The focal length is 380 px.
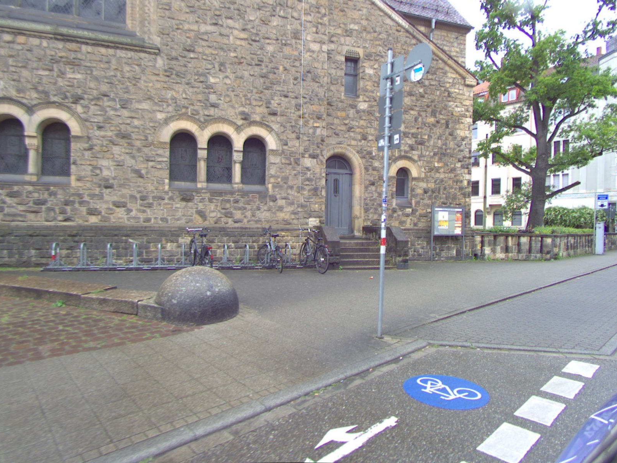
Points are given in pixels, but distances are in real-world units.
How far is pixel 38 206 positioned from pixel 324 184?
7.84 m

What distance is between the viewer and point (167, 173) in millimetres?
10545

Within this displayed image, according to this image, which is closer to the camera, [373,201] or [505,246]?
[373,201]

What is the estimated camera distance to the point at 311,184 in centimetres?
1196

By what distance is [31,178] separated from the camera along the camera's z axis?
953 cm

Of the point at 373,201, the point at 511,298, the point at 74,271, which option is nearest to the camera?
the point at 511,298

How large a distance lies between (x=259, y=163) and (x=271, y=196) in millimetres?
1118

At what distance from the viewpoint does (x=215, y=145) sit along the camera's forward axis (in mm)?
11339

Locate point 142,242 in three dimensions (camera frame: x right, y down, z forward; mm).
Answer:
(-4510, 297, 10259)

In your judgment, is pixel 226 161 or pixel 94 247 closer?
pixel 94 247

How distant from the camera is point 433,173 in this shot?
14597 mm

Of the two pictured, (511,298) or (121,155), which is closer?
(511,298)

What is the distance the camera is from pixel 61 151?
1003 cm

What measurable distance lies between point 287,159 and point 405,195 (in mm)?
5271

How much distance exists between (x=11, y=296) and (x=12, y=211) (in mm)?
4418

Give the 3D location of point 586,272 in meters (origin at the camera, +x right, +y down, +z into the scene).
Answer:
(8.95, 1.26, 12.66)

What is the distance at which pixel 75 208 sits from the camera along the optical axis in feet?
32.2

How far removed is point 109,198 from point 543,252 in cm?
1654

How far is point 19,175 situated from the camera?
31.7ft

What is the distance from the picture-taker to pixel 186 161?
11.1 meters

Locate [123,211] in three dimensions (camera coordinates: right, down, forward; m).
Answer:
(-5.03, -0.52, 10.21)

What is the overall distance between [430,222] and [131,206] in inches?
407

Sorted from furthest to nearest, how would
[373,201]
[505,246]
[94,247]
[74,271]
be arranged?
[505,246]
[373,201]
[94,247]
[74,271]
